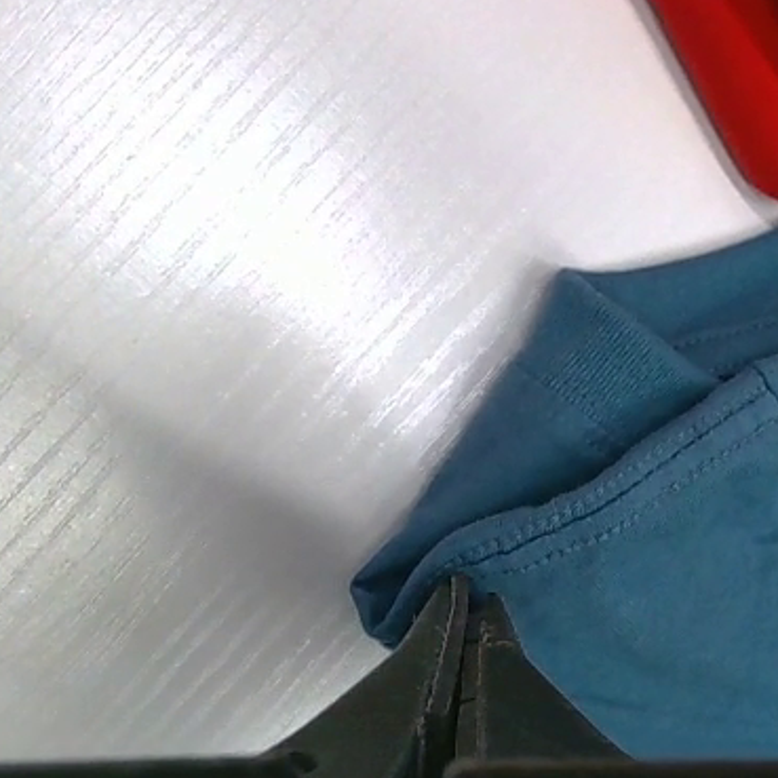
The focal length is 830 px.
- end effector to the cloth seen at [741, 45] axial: 0.078 m
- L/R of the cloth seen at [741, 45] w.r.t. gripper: Right
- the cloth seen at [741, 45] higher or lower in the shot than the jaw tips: Higher
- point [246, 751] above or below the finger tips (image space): Below
